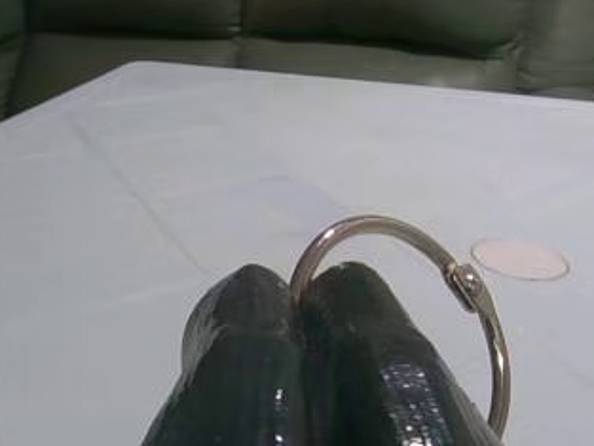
The spot at (x=589, y=371) is at a depth of 30.6 cm.
Measured from the camera, the spot at (x=427, y=367) is 7.2 cm away.
In this photo, of the spot at (x=228, y=82) and the spot at (x=80, y=260), the one closer to the camera is the spot at (x=80, y=260).
